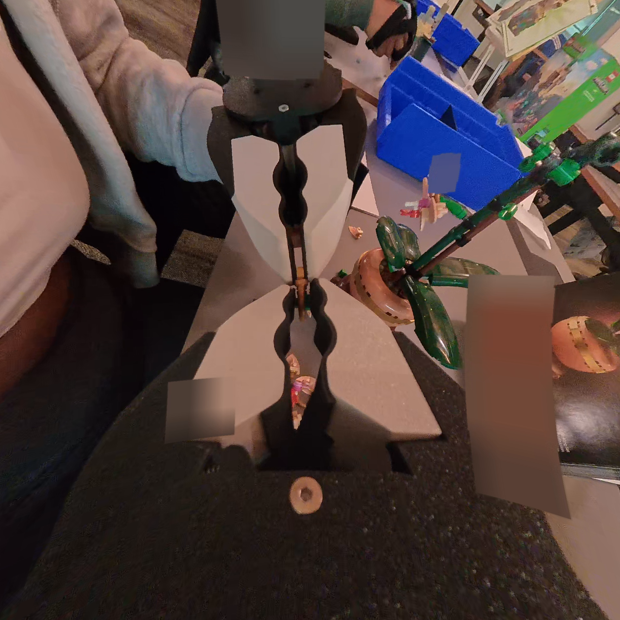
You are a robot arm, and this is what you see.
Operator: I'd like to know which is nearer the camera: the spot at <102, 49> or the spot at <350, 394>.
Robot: spot at <350, 394>
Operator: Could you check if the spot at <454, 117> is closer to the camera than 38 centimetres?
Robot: Nope.
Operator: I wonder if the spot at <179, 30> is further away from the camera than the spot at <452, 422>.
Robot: Yep.
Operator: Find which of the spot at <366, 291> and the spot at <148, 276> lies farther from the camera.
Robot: spot at <148, 276>
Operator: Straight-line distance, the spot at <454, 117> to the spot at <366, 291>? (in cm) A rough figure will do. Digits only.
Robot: 55
